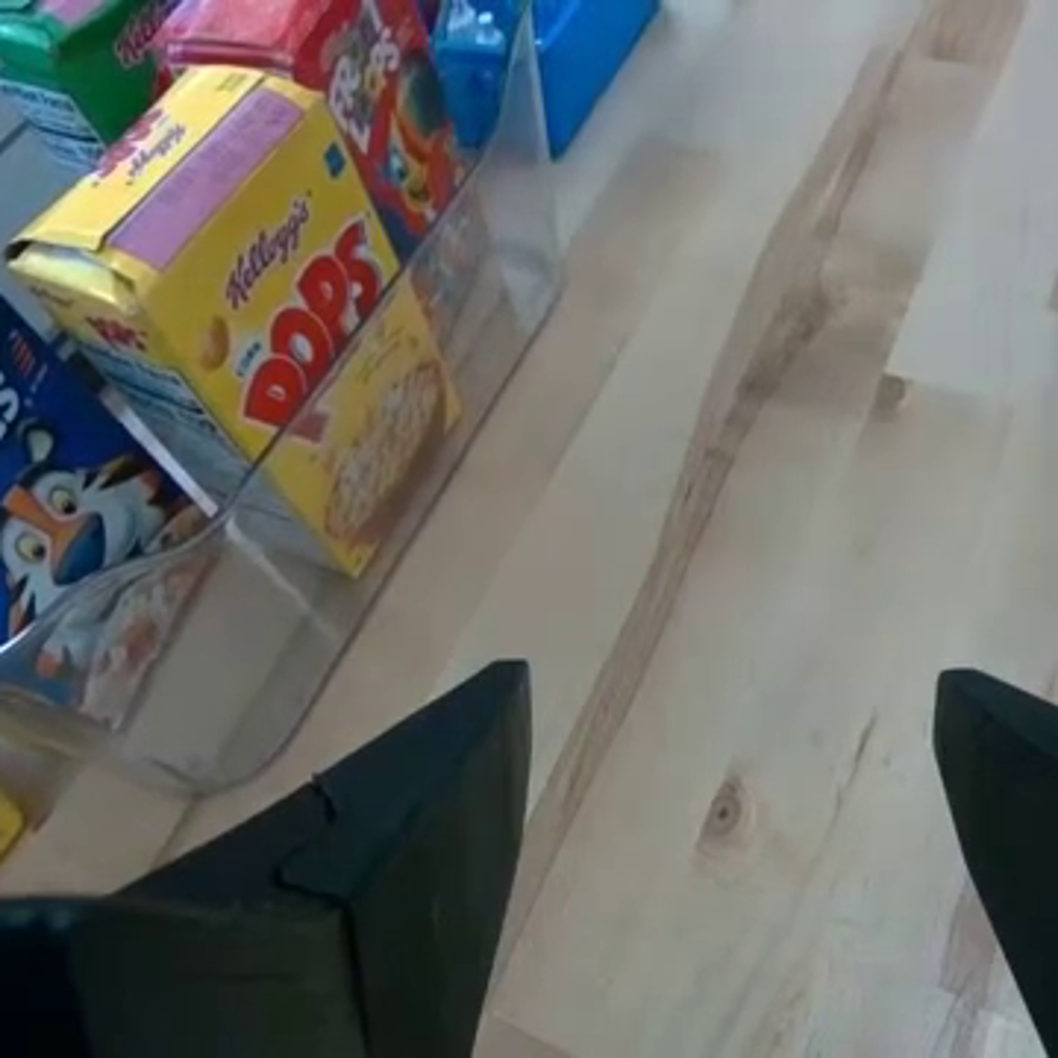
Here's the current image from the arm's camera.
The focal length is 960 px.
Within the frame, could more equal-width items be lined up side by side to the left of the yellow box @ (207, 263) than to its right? no
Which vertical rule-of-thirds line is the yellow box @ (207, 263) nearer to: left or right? left
